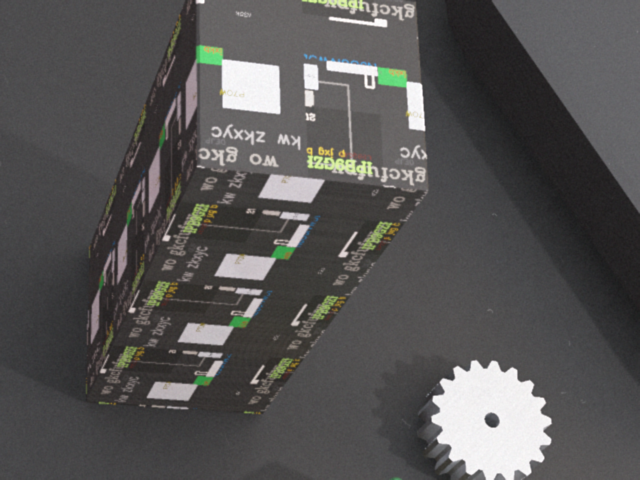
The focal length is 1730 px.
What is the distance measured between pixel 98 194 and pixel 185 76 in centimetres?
19.1

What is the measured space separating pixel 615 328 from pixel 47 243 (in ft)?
0.81

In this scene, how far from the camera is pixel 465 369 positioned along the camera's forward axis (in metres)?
0.71

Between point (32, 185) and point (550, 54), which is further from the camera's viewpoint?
point (550, 54)

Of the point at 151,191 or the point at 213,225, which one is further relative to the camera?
the point at 151,191

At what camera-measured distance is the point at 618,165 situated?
29.27 inches

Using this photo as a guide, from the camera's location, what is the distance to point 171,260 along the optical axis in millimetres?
557

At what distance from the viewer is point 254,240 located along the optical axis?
0.55 m

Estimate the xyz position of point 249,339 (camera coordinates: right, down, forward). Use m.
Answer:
(-0.025, 0.036, 0.620)

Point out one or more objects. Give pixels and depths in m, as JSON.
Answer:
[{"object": "gear", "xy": [484, 425], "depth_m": 0.697}]

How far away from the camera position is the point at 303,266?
0.56m

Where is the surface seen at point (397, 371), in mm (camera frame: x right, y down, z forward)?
(32, 54, 717)

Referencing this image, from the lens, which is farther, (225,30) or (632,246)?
(632,246)

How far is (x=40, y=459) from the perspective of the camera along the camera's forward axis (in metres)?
0.66

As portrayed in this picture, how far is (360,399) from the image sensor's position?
2.319 ft

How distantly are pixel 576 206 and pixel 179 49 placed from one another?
11.01 inches

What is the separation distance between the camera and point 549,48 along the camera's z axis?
2.651 ft

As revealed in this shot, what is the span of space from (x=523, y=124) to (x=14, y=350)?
0.833 feet
